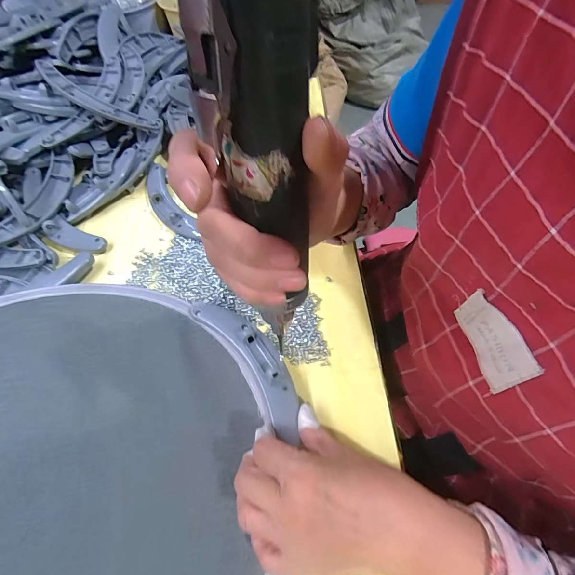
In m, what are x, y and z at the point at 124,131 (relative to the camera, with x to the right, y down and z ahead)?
(-0.230, -0.221, 0.495)

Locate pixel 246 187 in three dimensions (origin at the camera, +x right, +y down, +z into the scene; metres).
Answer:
(-0.019, -0.047, 0.163)

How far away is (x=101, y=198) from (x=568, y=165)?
47.4cm

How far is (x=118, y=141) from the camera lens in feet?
1.628

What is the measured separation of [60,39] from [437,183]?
0.596 m

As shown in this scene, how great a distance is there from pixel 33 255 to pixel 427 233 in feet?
1.379

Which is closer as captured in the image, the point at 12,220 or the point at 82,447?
the point at 82,447

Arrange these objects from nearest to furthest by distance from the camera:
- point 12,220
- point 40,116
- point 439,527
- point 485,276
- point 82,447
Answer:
1. point 439,527
2. point 485,276
3. point 82,447
4. point 12,220
5. point 40,116

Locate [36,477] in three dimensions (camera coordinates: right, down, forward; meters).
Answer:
(-0.189, 0.143, 0.267)

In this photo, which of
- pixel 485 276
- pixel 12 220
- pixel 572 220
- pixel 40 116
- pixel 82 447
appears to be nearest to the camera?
pixel 572 220

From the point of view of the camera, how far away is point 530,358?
0.214m

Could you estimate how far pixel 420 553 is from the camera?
201mm

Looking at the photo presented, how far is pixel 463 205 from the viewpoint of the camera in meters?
0.231

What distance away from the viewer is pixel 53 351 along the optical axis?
0.329 meters

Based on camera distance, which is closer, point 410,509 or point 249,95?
point 249,95

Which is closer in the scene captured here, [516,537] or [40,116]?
[516,537]

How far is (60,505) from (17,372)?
0.408ft

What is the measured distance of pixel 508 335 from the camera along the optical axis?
228 millimetres

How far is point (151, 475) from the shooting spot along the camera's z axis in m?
0.276

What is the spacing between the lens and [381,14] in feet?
5.489

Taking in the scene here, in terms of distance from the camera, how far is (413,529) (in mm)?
204

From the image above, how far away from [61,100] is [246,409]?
0.478 metres

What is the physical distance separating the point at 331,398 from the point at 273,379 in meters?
0.058
